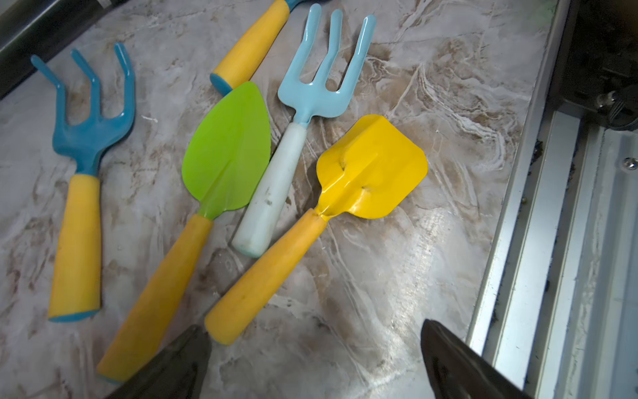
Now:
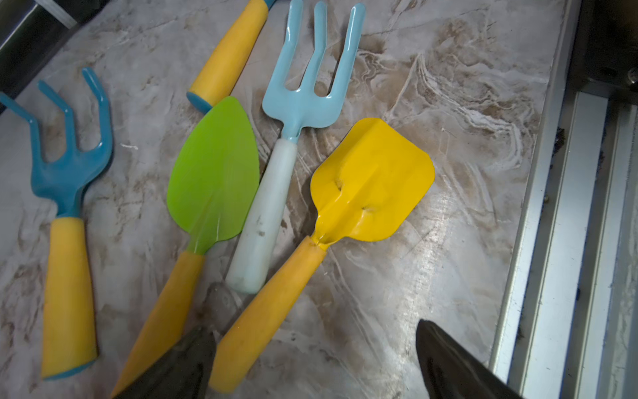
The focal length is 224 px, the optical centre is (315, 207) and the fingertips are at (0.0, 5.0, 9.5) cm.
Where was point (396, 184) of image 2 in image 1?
[393, 171]
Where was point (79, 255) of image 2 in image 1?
[93, 211]
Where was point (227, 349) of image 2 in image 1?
[229, 302]
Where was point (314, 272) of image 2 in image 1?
[315, 241]
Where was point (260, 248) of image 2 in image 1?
[267, 215]
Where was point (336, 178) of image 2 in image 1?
[340, 159]
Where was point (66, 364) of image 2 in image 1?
[72, 308]
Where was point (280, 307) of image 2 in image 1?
[282, 267]
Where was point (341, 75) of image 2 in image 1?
[350, 74]
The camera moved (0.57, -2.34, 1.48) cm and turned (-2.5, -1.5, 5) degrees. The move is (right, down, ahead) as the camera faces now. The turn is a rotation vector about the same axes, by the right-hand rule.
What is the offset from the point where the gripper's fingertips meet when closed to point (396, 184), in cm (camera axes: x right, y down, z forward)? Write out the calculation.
In image 1: (393, 171)
Lens distortion: small
Corrected for the turn = (393, 171) rotated by (2.5, 1.5, -5) degrees = (396, 153)
Shift in y = 153 − 184 = -31 px
Pixels from centre = 153 − 207 = -54 px
Depth = (focal length × move down − pixels from centre × move ahead) / shift = (224 × (-2.34) − (-54) × 1.48) / (-31) = (-524.16 − (-79.92)) / (-31) = -444.24 / (-31) = 14.3 cm
Right of the camera = (x − centre x) × depth / focal length = (396 − 315) × 14.3 / 224 = 5.2 cm
Down from the camera = (y − centre y) × depth / focal length = (184 − 207) × 14.3 / 224 = -1.5 cm
Offset = (right, down, depth) − fingertips = (5.2, -1.5, 14.3) − (0.0, 5.0, 9.5) = (5.2, -6.5, 4.8) cm
Between the fingers? no
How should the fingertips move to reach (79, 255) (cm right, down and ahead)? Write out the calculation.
In image 1: (93, 211)
Lens distortion: small
Corrected for the turn = (93, 211) rotated by (2.5, 1.5, -5) degrees = (105, 220)
Shift in y = 220 − 255 = -35 px
Pixels from centre = 220 − 207 = 13 px
Depth = (focal length × move down − pixels from centre × move ahead) / shift = (224 × (-2.34) − 13 × 1.48) / (-35) = (-524.16 − 19.24) / (-35) = -543.4 / (-35) = 15.5 cm
Right of the camera ≈ -16.4 cm
Down from the camera ≈ 3.1 cm
Offset = (right, down, depth) − fingertips = (-16.4, 3.1, 15.5) − (0.0, 5.0, 9.5) = (-16.4, -1.9, 6.0) cm
Between the fingers? no
